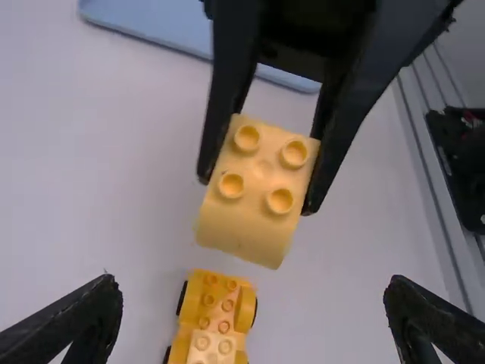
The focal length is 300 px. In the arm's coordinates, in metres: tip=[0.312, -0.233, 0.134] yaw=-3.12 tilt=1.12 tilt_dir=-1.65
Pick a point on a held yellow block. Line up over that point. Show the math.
Held yellow block: at (254, 189)
Going straight down, the gripper lands at: (212, 352)
Offset right in the picture ≈ -0.002 m
Offset up in the picture ≈ 0.025 m
Picture right, in the arm's axes = (cos(yaw), sin(yaw)) = (cos(-3.12), sin(-3.12)) = (-1.000, -0.022)
Picture up, in the arm's axes = (-sin(yaw), cos(yaw)) = (0.022, -1.000)
Move = offset right · picture right + offset up · picture up = -0.002 · (-1.000, -0.022) + 0.025 · (0.022, -1.000) = (0.003, -0.025) m
Goal = tip + move = (0.312, -0.233) + (0.003, -0.025) = (0.315, -0.258) m
Distance to move = √(0.003² + (-0.025)²) = 0.025 m
Lined up already (within 0.02 m)? 0.025 ≥ 0.02, so no
